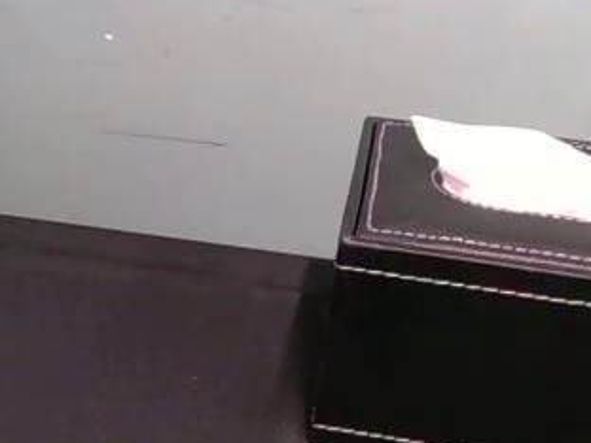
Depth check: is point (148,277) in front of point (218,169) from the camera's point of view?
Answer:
Yes.
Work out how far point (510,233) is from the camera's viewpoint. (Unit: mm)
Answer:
268 millimeters from the camera.
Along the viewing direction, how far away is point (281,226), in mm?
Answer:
That's 714 millimeters.
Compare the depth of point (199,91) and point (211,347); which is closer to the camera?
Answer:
Point (211,347) is nearer.
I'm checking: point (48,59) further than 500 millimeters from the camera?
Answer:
Yes.
